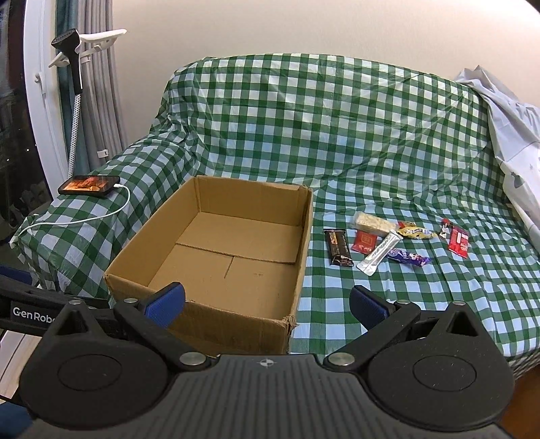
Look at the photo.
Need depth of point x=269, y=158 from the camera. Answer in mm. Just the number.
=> 807
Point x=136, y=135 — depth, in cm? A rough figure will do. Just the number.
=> 105
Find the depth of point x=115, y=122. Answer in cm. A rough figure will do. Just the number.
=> 96
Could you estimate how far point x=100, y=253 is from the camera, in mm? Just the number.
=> 410
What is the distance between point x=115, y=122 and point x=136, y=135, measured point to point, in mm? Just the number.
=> 132
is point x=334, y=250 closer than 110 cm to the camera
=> yes
